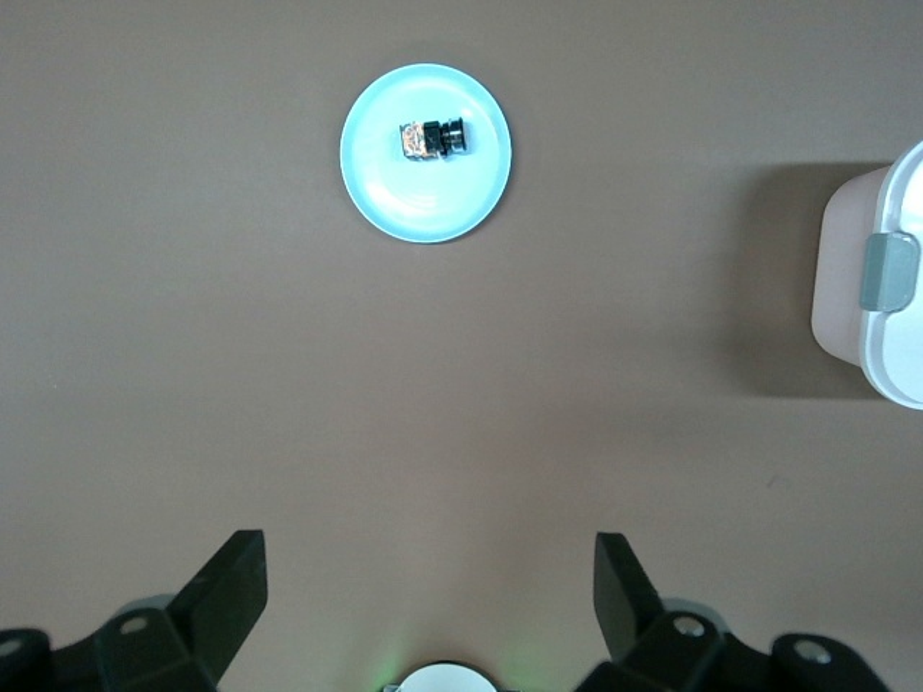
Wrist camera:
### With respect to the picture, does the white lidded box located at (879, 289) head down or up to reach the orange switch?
up

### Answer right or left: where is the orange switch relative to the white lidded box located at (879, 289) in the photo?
left

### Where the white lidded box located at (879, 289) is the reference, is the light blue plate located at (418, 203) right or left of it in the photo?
left

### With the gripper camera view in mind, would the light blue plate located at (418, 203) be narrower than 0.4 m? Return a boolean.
true

